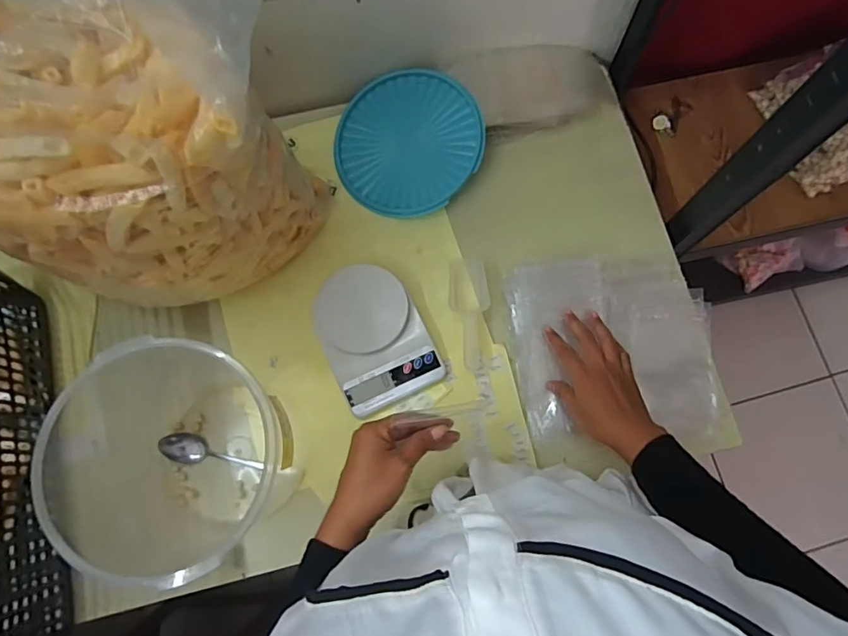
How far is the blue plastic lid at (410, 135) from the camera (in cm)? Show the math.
Endpoints: (333, 143), (486, 142)
Physical span ≈ 21.1 cm
Span in pixels = √((486 − 333)² + (143 − 142)²) = 153 px
Focal length ≈ 500 px
Distance from the camera = focal length × physical span / span in pixels = 500 × 21.1 / 153 = 69.0 cm
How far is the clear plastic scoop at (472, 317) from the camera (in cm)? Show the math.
Endpoints: (470, 259), (470, 372)
Physical span ≈ 14.6 cm
Span in pixels = 372 − 259 = 113 px
Distance from the camera = focal length × physical span / span in pixels = 500 × 14.6 / 113 = 64.6 cm
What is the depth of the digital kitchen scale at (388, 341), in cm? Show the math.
Endpoints: (338, 270), (403, 401)
Physical span ≈ 18.4 cm
Span in pixels = √((403 − 338)² + (401 − 270)²) = 146 px
Distance from the camera = focal length × physical span / span in pixels = 500 × 18.4 / 146 = 63.0 cm
